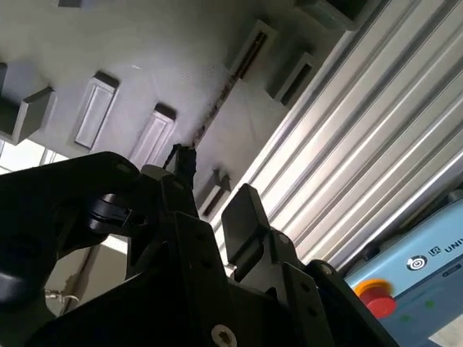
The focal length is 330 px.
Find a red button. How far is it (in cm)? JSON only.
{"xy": [375, 298], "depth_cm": 29.0}
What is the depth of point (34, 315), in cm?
6.4
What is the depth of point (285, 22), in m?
0.215
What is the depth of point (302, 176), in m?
0.282
